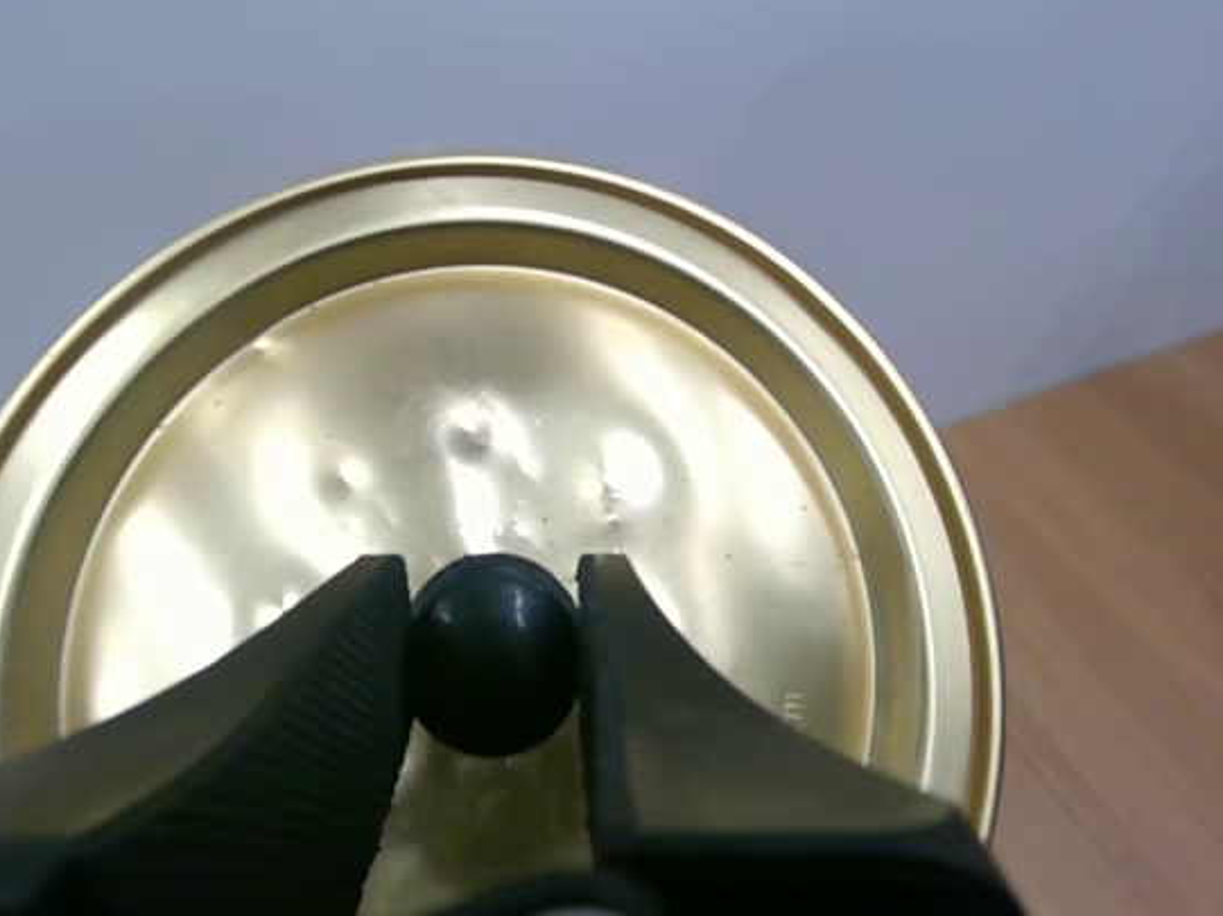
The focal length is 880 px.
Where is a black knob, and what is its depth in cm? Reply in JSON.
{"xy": [493, 620], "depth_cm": 12.2}
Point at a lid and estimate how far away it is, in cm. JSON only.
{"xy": [439, 360], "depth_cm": 15.6}
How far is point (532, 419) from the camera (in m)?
0.155
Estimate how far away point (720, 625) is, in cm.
14.9
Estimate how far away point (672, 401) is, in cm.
15.9
